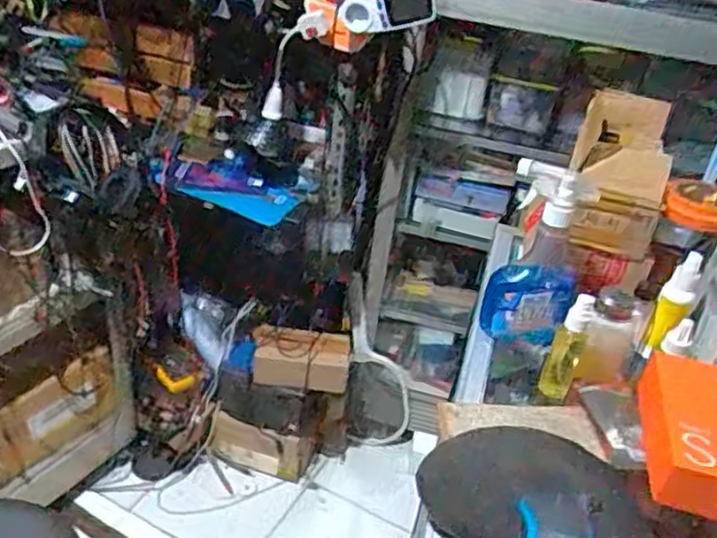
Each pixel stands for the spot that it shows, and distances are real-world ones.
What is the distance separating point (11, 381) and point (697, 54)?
146.7 centimetres

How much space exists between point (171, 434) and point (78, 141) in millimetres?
776

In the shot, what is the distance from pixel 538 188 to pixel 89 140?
87.2 centimetres

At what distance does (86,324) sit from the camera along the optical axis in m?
1.462

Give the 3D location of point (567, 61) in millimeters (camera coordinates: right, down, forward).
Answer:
(420, -416, 1417)

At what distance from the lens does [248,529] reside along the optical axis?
1.632 m

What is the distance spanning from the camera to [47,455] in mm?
1531

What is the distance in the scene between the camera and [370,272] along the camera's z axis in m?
1.680

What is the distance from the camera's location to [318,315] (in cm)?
166.6

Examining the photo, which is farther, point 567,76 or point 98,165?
point 567,76

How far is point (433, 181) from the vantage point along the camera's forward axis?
5.229 ft

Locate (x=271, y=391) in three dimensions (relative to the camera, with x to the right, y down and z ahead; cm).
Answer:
(-20.3, 28.6, 164.7)

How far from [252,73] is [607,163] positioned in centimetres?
87.9

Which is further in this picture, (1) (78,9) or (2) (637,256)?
(1) (78,9)

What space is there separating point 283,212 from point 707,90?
87.0 centimetres

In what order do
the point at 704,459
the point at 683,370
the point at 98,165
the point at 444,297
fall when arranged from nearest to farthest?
the point at 704,459
the point at 683,370
the point at 98,165
the point at 444,297

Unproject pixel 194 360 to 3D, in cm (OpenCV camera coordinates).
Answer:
(-38.6, 21.5, 166.2)

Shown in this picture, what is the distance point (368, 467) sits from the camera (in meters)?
1.793

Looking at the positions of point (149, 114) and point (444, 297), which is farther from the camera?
point (444, 297)

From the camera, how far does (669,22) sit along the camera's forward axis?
1.321 m

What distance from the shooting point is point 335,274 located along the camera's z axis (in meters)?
1.591

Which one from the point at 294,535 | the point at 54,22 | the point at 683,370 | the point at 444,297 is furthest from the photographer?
the point at 444,297

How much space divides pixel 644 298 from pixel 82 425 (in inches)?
49.57
